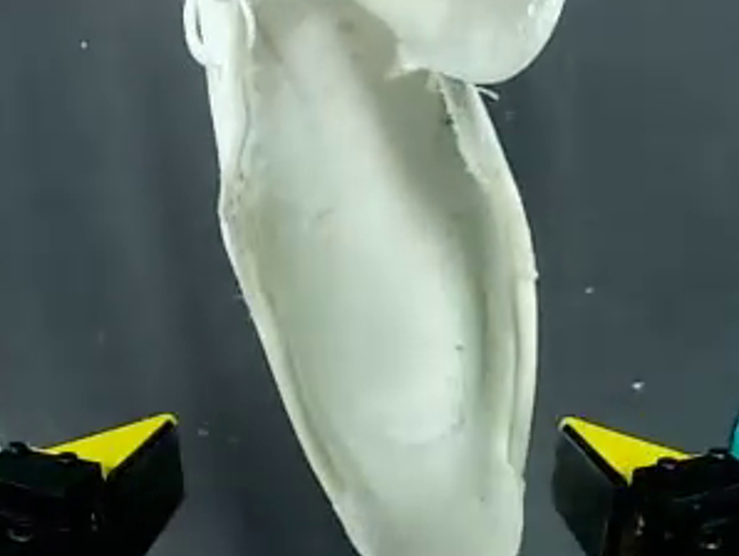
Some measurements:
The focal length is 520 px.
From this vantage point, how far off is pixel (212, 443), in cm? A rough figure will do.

That's 24cm.

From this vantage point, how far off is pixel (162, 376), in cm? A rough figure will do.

That's 23cm.

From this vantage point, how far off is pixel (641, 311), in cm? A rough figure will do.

That's 22cm.

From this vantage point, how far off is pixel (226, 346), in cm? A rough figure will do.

That's 23cm.

